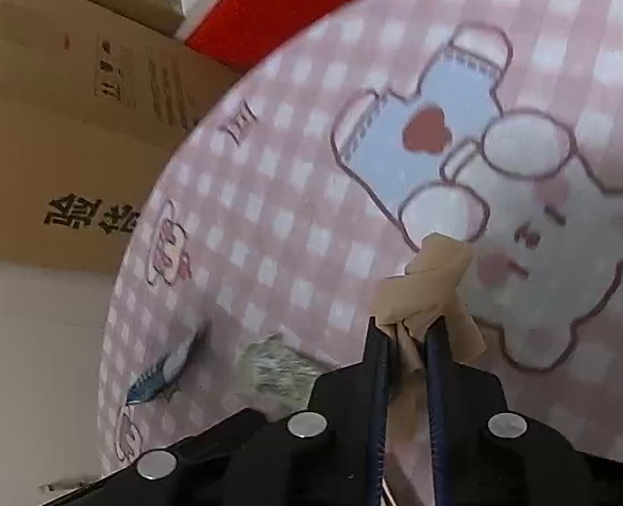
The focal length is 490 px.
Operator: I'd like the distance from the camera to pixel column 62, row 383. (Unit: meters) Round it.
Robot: That's 0.89 m.
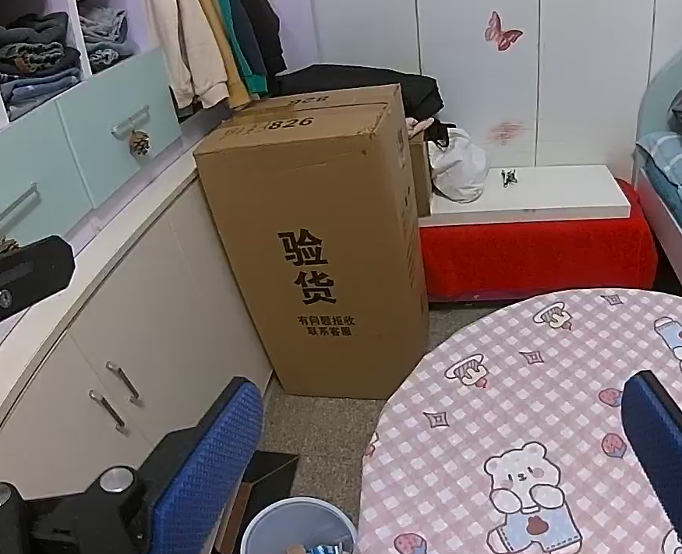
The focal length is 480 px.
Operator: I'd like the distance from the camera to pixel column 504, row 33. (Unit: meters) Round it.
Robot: That's 1.34 m.
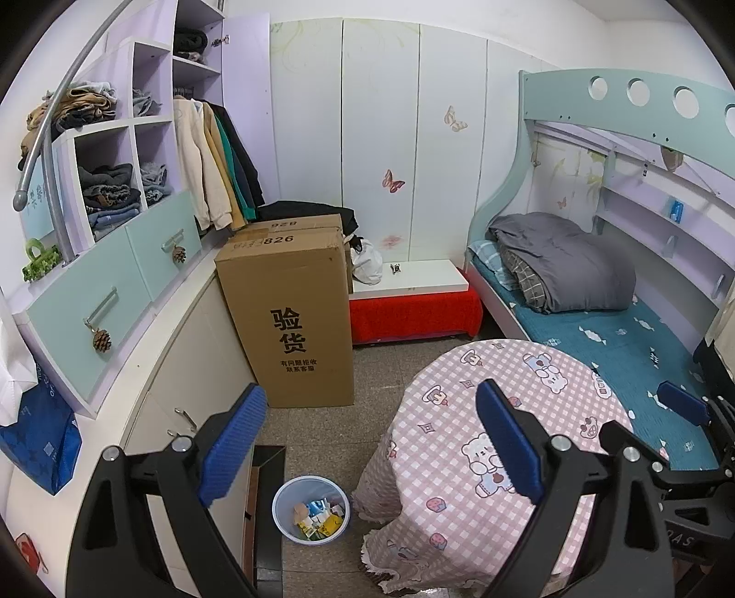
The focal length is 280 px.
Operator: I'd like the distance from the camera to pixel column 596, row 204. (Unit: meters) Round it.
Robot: That's 1.54 m.
